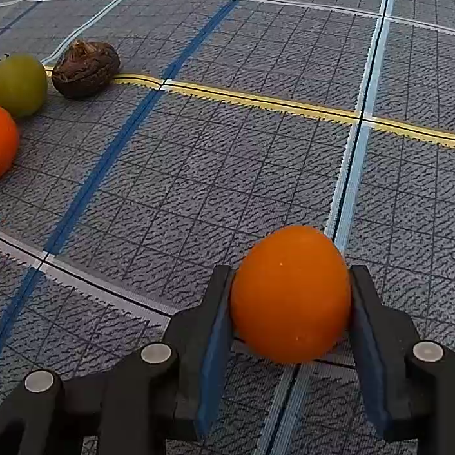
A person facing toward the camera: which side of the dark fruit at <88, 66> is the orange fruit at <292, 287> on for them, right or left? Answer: Left
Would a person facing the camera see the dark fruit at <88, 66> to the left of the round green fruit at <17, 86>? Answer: Yes
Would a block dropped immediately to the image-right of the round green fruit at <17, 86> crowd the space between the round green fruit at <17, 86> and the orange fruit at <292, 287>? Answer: Yes
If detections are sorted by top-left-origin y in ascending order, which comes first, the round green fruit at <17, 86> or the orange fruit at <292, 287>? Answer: The round green fruit
